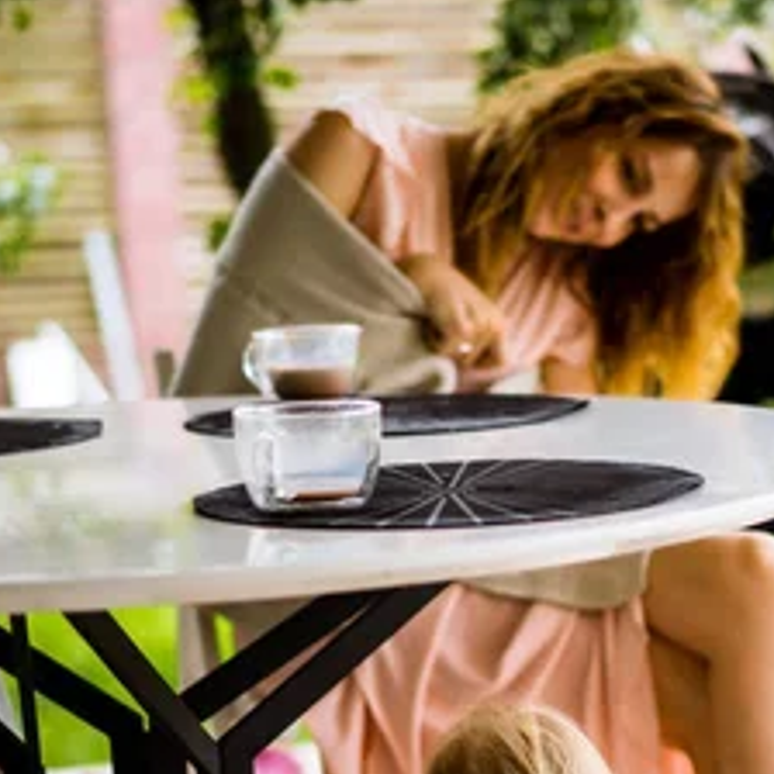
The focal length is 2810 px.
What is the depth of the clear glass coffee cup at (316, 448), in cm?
187.9
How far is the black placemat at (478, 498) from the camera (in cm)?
193.8
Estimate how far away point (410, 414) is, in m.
2.475
